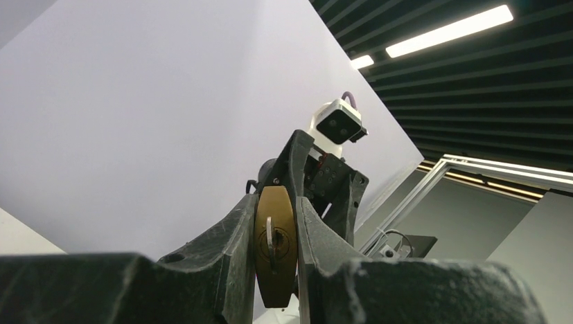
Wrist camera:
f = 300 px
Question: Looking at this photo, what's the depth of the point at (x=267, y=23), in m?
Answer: The camera is 0.827m from the point at (x=267, y=23).

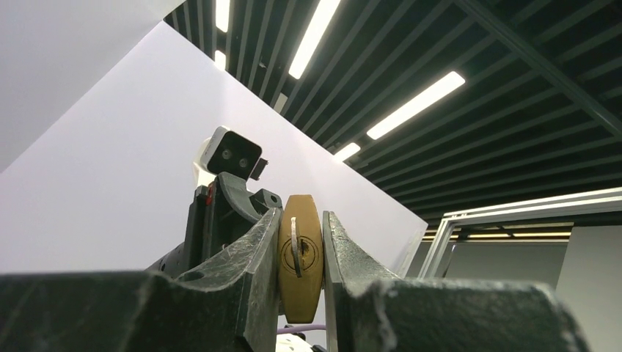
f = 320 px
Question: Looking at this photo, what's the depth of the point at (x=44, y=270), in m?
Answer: The camera is 0.693m from the point at (x=44, y=270).

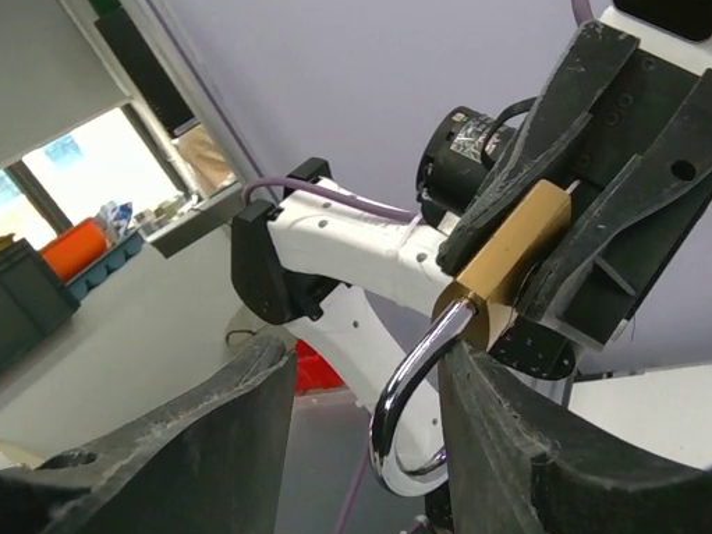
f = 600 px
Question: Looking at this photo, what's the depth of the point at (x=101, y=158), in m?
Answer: The camera is 3.094m from the point at (x=101, y=158).

